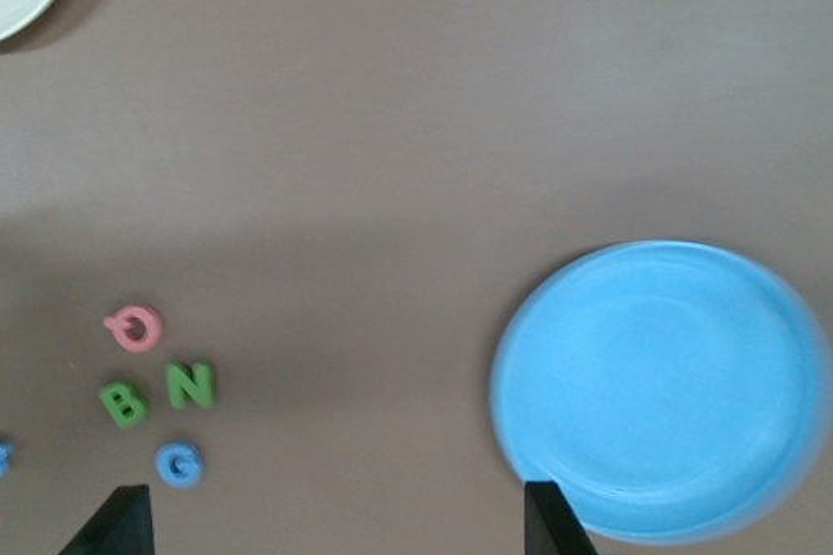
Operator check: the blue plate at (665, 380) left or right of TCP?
That's right.
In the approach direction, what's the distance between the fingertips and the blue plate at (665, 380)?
It's 24.1 centimeters.
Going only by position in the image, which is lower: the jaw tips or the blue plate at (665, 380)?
The jaw tips are lower in the image.
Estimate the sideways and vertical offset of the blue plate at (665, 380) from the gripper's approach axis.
Shift 19.9 centimeters to the right and 4.4 centimeters down.
